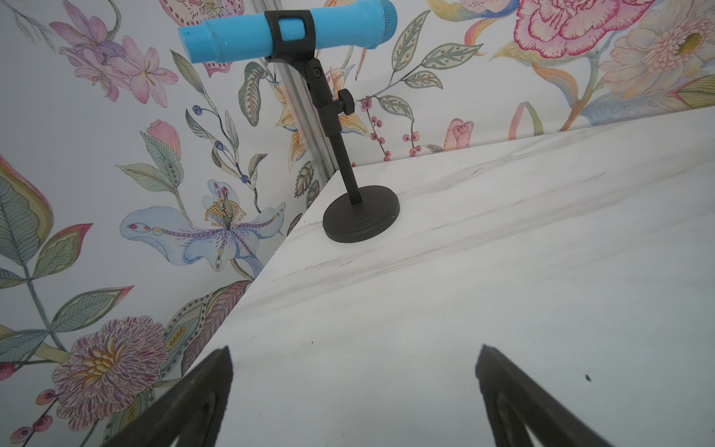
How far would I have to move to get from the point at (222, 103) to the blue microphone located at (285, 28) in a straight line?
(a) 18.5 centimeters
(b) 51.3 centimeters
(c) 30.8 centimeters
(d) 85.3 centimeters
a

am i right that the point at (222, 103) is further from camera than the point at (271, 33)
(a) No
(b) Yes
b

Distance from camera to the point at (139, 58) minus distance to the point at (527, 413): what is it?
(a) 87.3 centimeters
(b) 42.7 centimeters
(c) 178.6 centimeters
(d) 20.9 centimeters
d

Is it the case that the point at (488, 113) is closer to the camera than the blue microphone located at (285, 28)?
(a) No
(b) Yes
a

